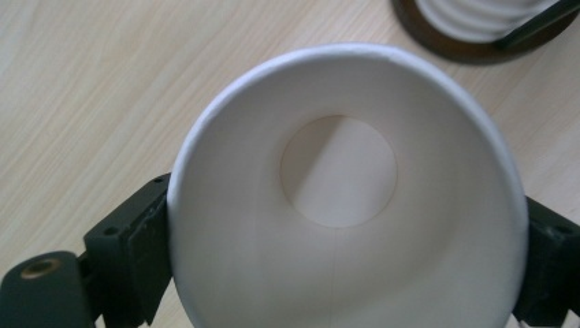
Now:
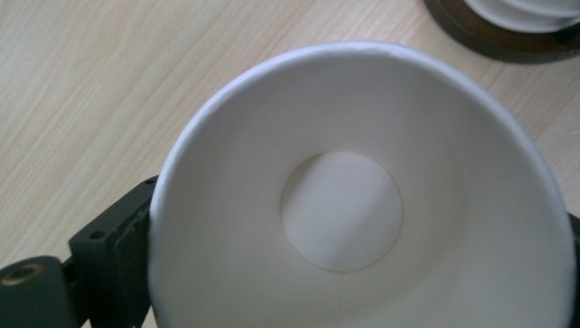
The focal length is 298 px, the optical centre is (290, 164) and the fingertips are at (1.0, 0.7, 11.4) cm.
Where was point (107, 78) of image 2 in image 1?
[128, 75]
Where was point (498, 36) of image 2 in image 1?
[451, 44]
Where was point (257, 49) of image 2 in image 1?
[259, 52]
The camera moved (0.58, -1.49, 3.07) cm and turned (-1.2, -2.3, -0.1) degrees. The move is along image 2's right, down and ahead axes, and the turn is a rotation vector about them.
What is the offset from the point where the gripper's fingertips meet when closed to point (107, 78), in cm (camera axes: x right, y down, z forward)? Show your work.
Match in image 1: (128, 75)
Lens distortion: small
Corrected for the turn = (128, 75) rotated by (1.2, 2.3, 0.1) degrees = (142, 70)
Shift in x = 142 - 107 = 35 px
Pixels from centre = 142 - 290 = -148 px
Depth = (focal length · move right - pixels from centre · move ahead) / shift = (298 · 0.58 - (-148) · 3.07) / 35 = (172.84 - (-454.36)) / 35 = 627.2 / 35 = 17.9 cm
Right of the camera = (x - centre x) · depth / focal length = (107 - 290) · 17.9 / 298 = -11.0 cm
Down from the camera = (y - centre y) · depth / focal length = (78 - 164) · 17.9 / 298 = -5.2 cm
From the fingertips = (right, down, depth) - fingertips = (-11.0, -5.2, 17.9) - (1.0, 0.7, 11.4) = (-12.0, -5.9, 6.5) cm
Is that point where the fingertips would close? no
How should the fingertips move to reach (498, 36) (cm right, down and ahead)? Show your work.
Match in image 1: (451, 44)
Lens distortion: small
Corrected for the turn = (451, 44) rotated by (1.2, 2.3, 0.1) degrees = (469, 34)
Shift in x = 469 - 498 = -29 px
Pixels from centre = 469 - 290 = 179 px
Depth = (focal length · move right - pixels from centre · move ahead) / shift = (298 · 0.58 - 179 · 3.07) / (-29) = (172.84 - 549.53) / (-29) = -376.69 / (-29) = 13.0 cm
Right of the camera ≈ 9.2 cm
Down from the camera ≈ -5.7 cm
From the fingertips = (right, down, depth) - fingertips = (9.2, -5.7, 13.0) - (1.0, 0.7, 11.4) = (8.2, -6.4, 1.6) cm
Is that point where the fingertips would close? no
